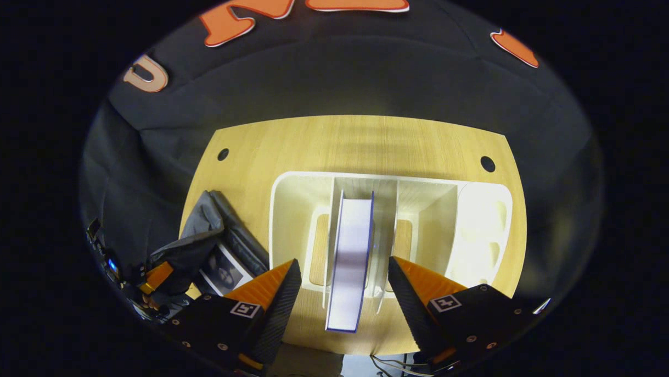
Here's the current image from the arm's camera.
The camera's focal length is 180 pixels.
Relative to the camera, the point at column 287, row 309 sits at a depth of 88 mm.
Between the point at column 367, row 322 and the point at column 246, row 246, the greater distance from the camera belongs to the point at column 246, row 246.
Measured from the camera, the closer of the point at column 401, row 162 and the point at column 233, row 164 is the point at column 401, row 162.
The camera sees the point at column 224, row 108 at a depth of 401 mm.
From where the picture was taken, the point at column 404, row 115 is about 406 mm away.
